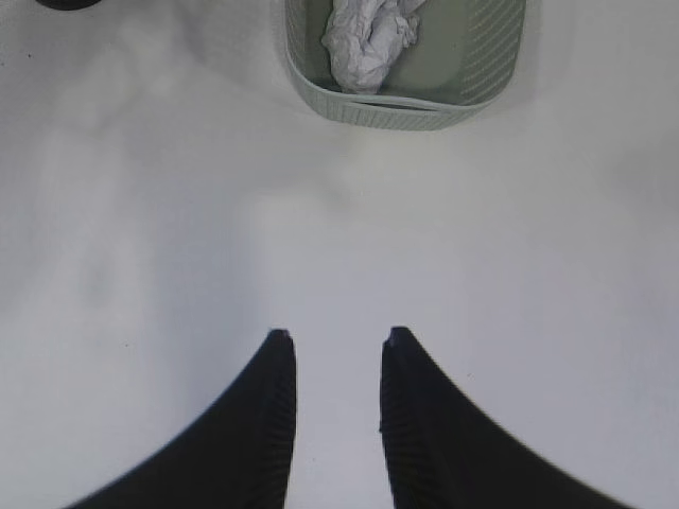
Robot, how far are your fingertips from the basket at column 467, row 90?
Answer:
roughly 0.323 m
Side offset from my fingertips to the paper at column 366, row 37?
Answer:
right 0.027 m
What's the camera depth reading for the paper at column 366, row 37?
Answer:
roughly 0.377 m
